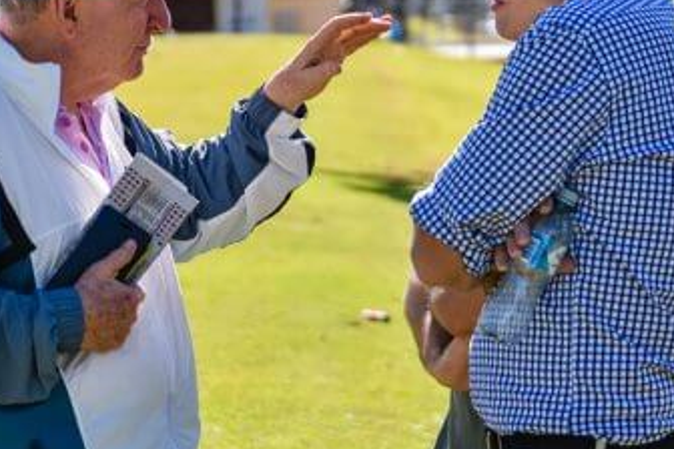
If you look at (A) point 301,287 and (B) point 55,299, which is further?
(A) point 301,287

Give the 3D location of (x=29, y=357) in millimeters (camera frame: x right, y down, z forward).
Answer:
(-524, 227, 3813)

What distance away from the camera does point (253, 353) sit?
1063 cm

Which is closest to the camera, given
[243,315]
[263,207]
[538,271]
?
[538,271]

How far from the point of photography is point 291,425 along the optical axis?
9095 millimetres

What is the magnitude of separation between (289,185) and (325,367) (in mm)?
5772

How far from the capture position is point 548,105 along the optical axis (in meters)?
3.60

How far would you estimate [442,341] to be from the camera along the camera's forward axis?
4.43m

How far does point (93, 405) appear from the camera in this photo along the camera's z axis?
13.1 ft

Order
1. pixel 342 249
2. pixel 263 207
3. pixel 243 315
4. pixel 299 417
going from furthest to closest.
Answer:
pixel 342 249 > pixel 243 315 > pixel 299 417 > pixel 263 207

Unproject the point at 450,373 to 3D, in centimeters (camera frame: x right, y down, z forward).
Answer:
(22, 29, 438)

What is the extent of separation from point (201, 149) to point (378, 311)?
726 cm

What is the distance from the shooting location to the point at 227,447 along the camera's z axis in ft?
28.4

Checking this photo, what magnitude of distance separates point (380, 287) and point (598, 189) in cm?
927

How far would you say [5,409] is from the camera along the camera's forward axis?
155 inches

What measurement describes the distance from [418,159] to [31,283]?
18.7m

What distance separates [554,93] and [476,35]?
68.3m

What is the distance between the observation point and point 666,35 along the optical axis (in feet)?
12.1

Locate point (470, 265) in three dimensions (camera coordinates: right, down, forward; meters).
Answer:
(0.22, 0.07, 3.72)

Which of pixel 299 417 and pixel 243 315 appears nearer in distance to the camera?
pixel 299 417

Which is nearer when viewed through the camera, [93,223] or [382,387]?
[93,223]

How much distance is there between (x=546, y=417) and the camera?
12.0 feet

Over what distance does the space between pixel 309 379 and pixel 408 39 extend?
55.8 metres
